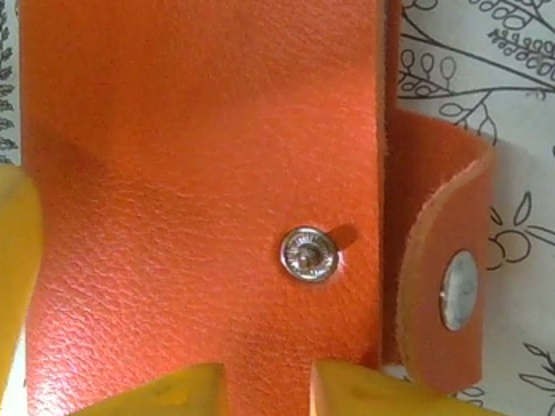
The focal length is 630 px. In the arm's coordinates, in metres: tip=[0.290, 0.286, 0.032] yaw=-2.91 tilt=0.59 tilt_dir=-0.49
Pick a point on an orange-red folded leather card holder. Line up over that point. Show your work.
Orange-red folded leather card holder: pixel (194, 138)
Where the gripper would land: (273, 389)
Gap right in the image ≈ -0.011 m
Gap up in the image ≈ 0.039 m
Image right, in the arm's axes = (cos(yaw), sin(yaw)) = (cos(-2.91), sin(-2.91)) = (-0.973, -0.230)
Image up, in the arm's axes = (-sin(yaw), cos(yaw)) = (0.230, -0.973)
Move = gap right × image right + gap up × image up = -0.011 × (-0.973, -0.230) + 0.039 × (0.230, -0.973) = (0.020, -0.035) m
Target = tip + move = (0.290, 0.286) + (0.020, -0.035) = (0.310, 0.251) m
Distance to move = √(0.020² + (-0.035)²) = 0.040 m
Already lined up (within 0.02 m)? 0.040 ≥ 0.02, so no
